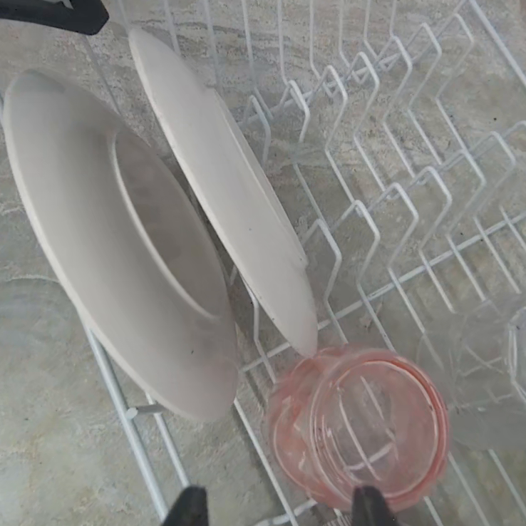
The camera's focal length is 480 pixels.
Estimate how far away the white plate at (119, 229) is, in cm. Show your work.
True span ≈ 15.8 cm
Edge pixels: (27, 72), (225, 413)
Span in the image = √((225 - 27)² + (413 - 72)²) = 394 px
Depth = focal length × true span / span in the image = 480 × 15.8 / 394 = 19.2 cm
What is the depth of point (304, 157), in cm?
37.1
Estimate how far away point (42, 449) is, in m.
0.289
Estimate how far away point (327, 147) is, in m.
0.375
